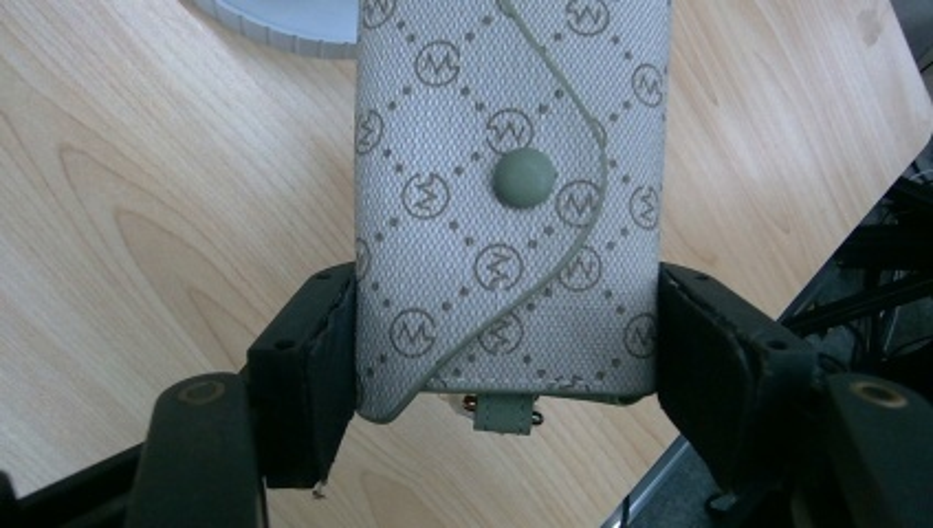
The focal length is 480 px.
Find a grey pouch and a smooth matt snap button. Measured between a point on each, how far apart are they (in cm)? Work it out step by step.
Grey pouch: pixel (513, 89), depth ≈ 8.2 cm
Smooth matt snap button: pixel (527, 172), depth ≈ 8.1 cm
Difference across the image ≈ 1.5 cm
Depth difference = 8.2 - 8.1 = 0.1 cm
Distance = sqrt(difference across the image^2 + depth difference^2) = sqrt(1.5^2 + 0.1^2) = 1.5 cm
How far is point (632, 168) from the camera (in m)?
0.084
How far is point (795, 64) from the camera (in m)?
0.306
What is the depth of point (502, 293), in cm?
8.4
